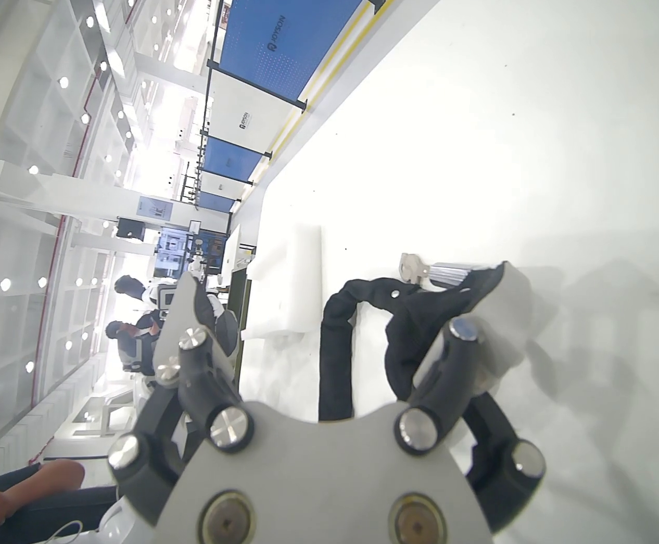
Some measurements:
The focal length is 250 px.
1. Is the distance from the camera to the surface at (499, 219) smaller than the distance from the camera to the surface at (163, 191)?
yes
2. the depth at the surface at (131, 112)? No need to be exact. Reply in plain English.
The surface at (131, 112) is at a depth of 4.8 metres.
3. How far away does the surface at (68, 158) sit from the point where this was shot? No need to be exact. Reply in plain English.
Seen from the camera, the surface at (68, 158) lies at a depth of 4.1 metres.
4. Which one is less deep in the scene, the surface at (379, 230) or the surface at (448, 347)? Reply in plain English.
Comparing the surface at (379, 230) and the surface at (448, 347), the smaller distance from the camera belongs to the surface at (448, 347).
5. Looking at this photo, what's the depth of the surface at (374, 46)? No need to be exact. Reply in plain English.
From where the picture was taken, the surface at (374, 46) is about 1.7 metres away.
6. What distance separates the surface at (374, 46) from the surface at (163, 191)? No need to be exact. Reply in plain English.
The surface at (374, 46) and the surface at (163, 191) are 5.3 metres apart.
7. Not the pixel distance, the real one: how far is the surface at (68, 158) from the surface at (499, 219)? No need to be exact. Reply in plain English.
A string stretched from the surface at (68, 158) to the surface at (499, 219) would measure 6.6 metres.
